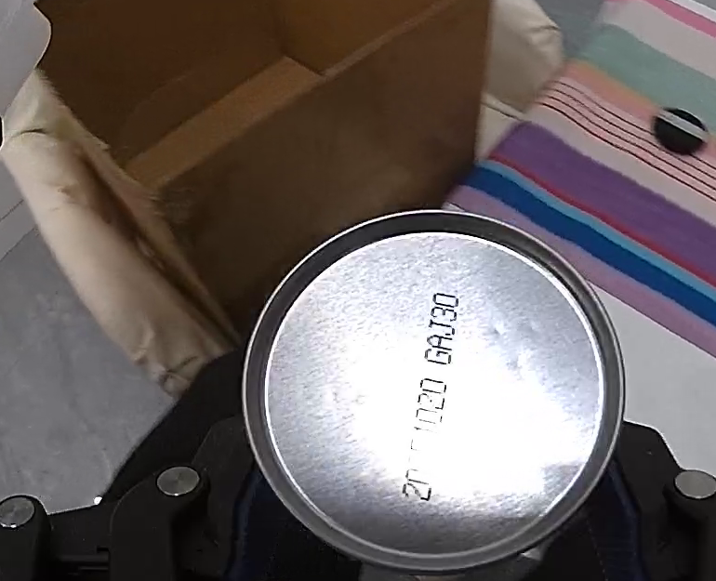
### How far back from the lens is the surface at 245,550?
Estimated at 78mm.

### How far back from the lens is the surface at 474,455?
Estimated at 76mm.

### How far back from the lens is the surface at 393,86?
Estimated at 339mm.

